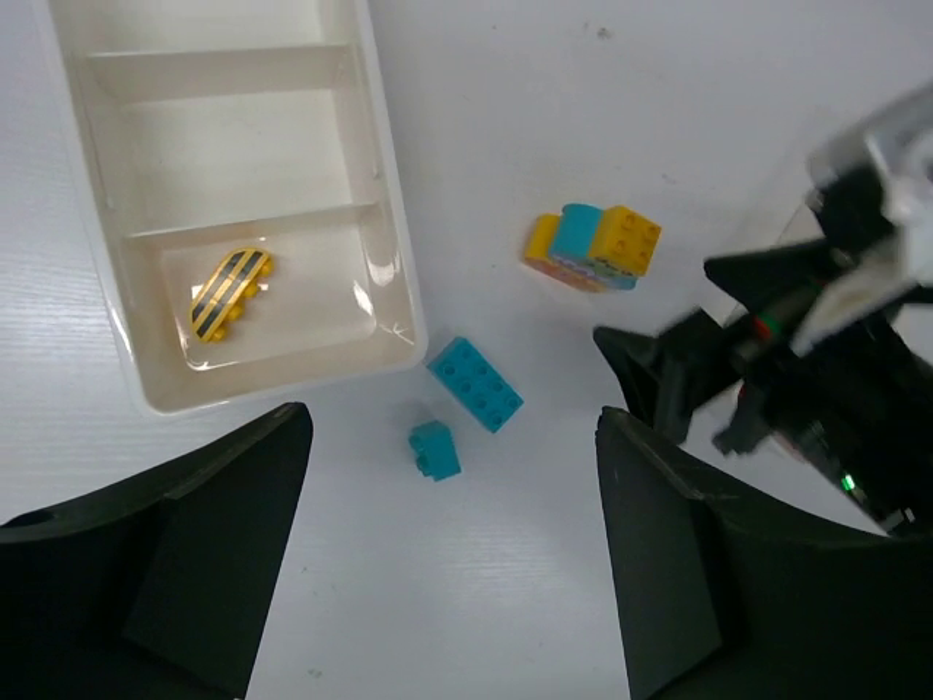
Q: On a slide of this picture viewed from its reverse side, which way from the yellow brick seen at (627, 236) is the chunky cyan studded plastic brick seen at (461, 368), right or left?
A: right
Q: If objects in the photo were listed from top to bottom, which of the yellow brick seen at (627, 236) or the chunky cyan studded plastic brick seen at (461, 368) would come later?
A: the chunky cyan studded plastic brick
Q: If the chunky cyan studded plastic brick seen at (461, 368) were pulled directly toward the yellow brick seen at (627, 236), would it move to the left or right in the image?
A: right
Q: To push the long white divided plastic tray seen at (228, 120) off the farther of the photo's left and right edges, which side of it do I poke, left or right?
A: left
